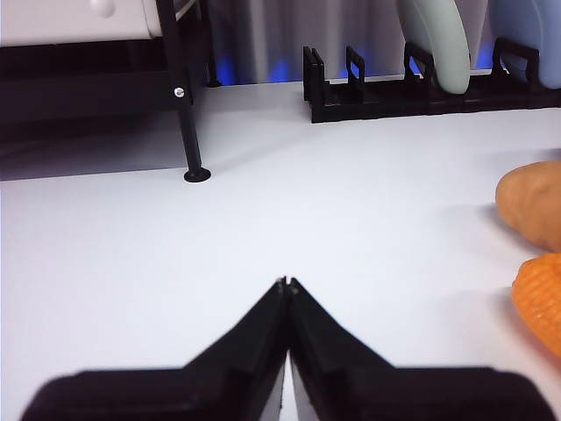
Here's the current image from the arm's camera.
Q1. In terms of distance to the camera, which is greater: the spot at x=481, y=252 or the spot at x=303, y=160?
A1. spot at x=303, y=160

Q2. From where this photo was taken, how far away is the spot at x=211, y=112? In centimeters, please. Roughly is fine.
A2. 62

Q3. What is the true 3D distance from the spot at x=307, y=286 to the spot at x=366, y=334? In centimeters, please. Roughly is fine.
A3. 6

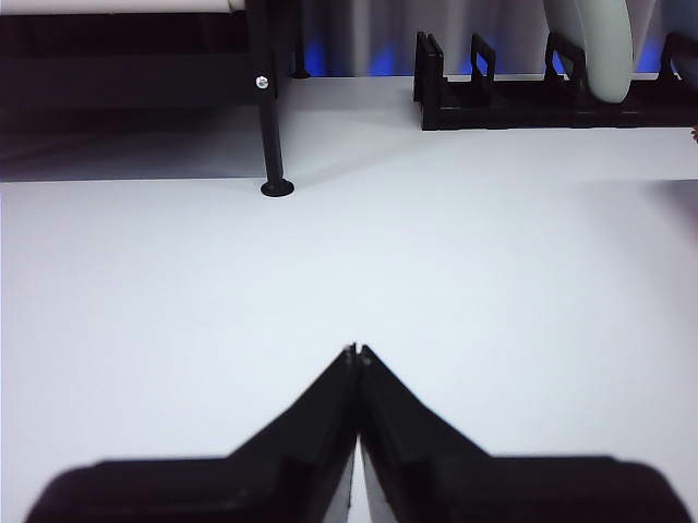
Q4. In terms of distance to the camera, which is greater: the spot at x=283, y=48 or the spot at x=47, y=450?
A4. spot at x=283, y=48

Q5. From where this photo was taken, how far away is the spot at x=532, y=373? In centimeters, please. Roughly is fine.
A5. 26

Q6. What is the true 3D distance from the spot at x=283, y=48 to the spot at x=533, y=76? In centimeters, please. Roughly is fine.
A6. 44

